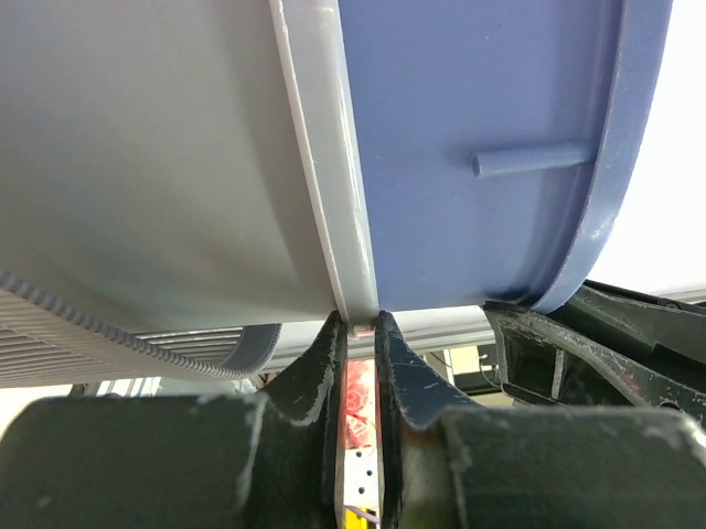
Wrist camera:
Prompt: does the blue wall at <474, 111> sit further than 120 mm away from the lens
Answer yes or no.
Response: No.

Prompt: When you look at this picture and think about how far things are from the camera, which would you say is nearer, the spot at pixel <641, 50> or the spot at pixel <451, 241>? Answer in a sentence.
Response: Between the spot at pixel <641, 50> and the spot at pixel <451, 241>, the one more in the foreground is the spot at pixel <641, 50>.

Prompt: Tell me which of the spot at pixel <34, 417> and the spot at pixel <88, 45> sits nearer to the lens. Answer in a sentence.
Response: Of the spot at pixel <34, 417> and the spot at pixel <88, 45>, the one in front from the camera's view is the spot at pixel <34, 417>.

Prompt: How far apart are the blue wall at <474, 111> and the spot at pixel <206, 180> in real space, point to point? A rough figure will do. Reply in plain English.
Response: Straight-line distance, the blue wall at <474, 111> to the spot at pixel <206, 180>: 66 mm.

Prompt: What depth does the camera see the spot at pixel <581, 349> at? A rough figure will do. Answer in a sentence.
Response: From the lens, the spot at pixel <581, 349> is about 142 mm away.

Prompt: Ranking the spot at pixel <206, 180> and the spot at pixel <34, 447> by distance from the camera, which comes out farther? Answer in a sentence.
Response: Of the spot at pixel <206, 180> and the spot at pixel <34, 447>, the one farther from the camera is the spot at pixel <206, 180>.

Prompt: In three-dimensional space, how far apart are the spot at pixel <641, 50> and the spot at pixel <88, 45>? A rough figure will do. Answer in a sentence.
Response: The spot at pixel <641, 50> and the spot at pixel <88, 45> sit about 109 mm from each other.

Prompt: If you stretched a string from the spot at pixel <581, 349> straight to the spot at pixel <34, 447>, how long would it be? A rough figure will do. Answer in a sentence.
Response: Taking depth into account, the spot at pixel <581, 349> and the spot at pixel <34, 447> are 149 mm apart.

